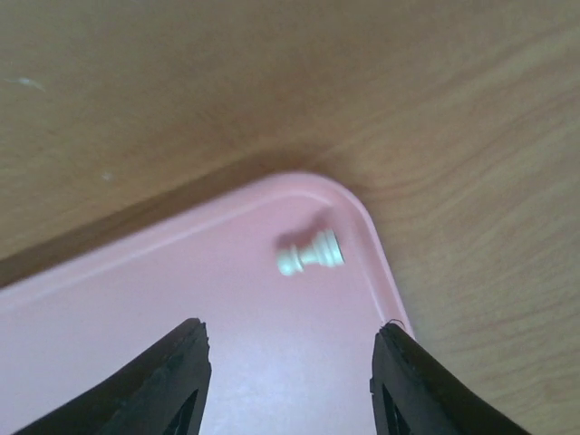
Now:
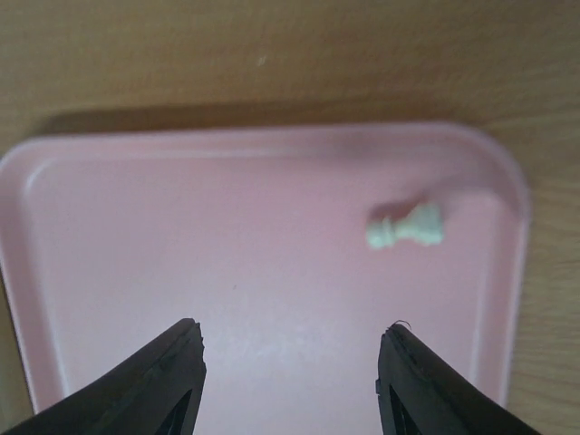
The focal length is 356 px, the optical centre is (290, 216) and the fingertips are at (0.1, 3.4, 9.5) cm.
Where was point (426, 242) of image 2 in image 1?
[330, 262]
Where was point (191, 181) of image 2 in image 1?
[91, 300]
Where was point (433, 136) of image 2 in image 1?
[280, 185]
